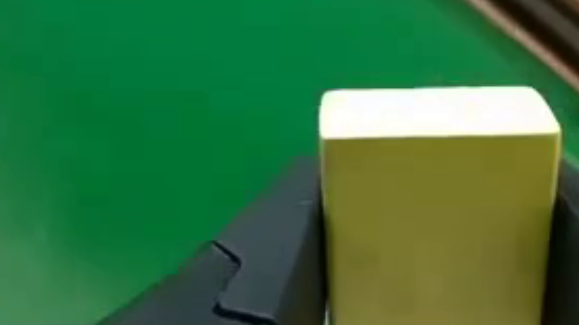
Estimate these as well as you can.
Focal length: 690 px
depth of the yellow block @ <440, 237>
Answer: 8.7 centimetres.
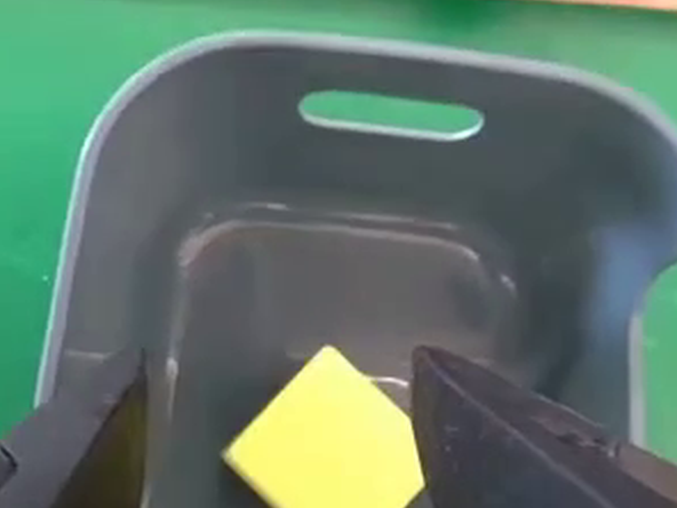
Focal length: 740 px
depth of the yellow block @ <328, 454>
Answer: 14.5 centimetres.
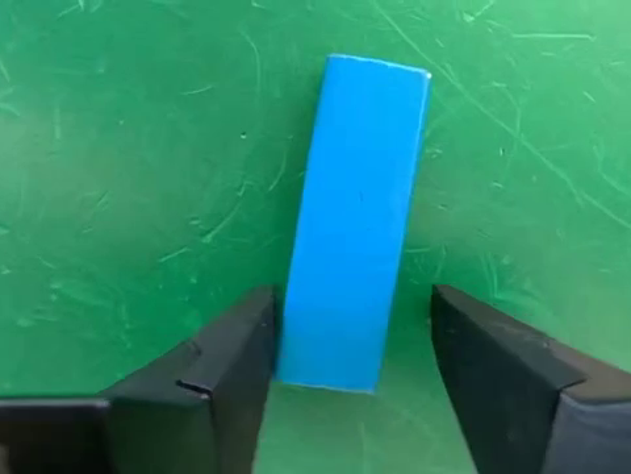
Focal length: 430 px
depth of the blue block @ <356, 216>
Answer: 9.6 centimetres.
